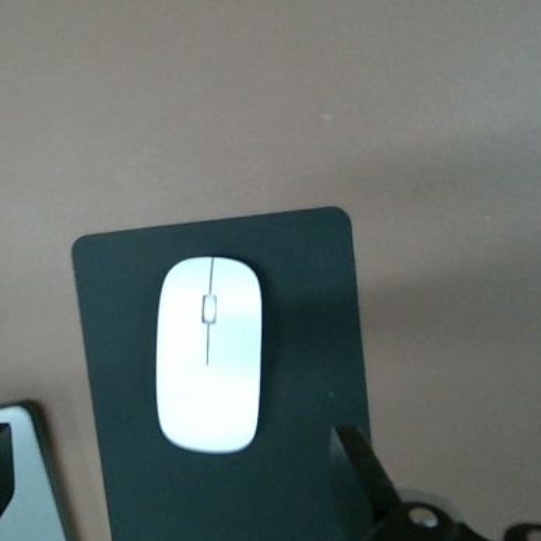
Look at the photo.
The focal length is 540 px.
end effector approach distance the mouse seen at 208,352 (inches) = 5.2
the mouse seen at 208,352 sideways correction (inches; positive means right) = 0.5
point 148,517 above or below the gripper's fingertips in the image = below
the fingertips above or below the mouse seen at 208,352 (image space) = below
